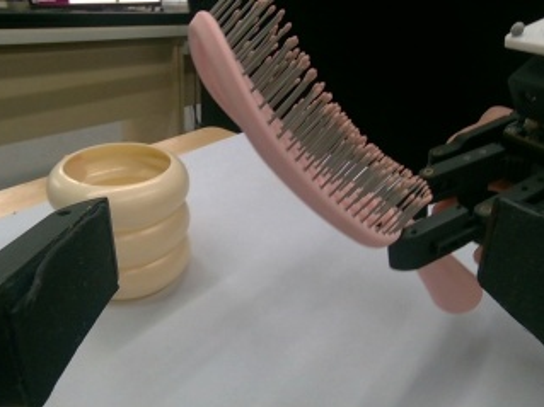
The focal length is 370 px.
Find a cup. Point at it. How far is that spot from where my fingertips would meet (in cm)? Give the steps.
Where the fingertips would meet: at (290, 210), depth ≈ 11.2 cm
Cup: at (127, 222), depth ≈ 25.5 cm
Forward = object depth - fingertip depth = 25.5 - 11.2 = 14.3 cm
Right of the fingertips ≈ -10.0 cm
Down from the fingertips ≈ 1.0 cm
Distance = √(forward² + right² + down²) = √(14.3² + (-10.0)² + 1.0²) = 17.5 cm
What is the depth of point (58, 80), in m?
1.45
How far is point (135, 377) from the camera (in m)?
0.24
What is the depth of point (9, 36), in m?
1.25
